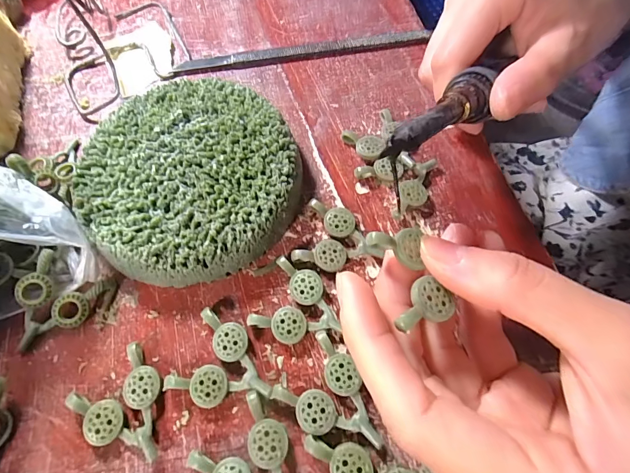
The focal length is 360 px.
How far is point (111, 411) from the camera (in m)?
0.131
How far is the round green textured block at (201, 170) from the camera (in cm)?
17.4
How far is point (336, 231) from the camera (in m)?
0.160
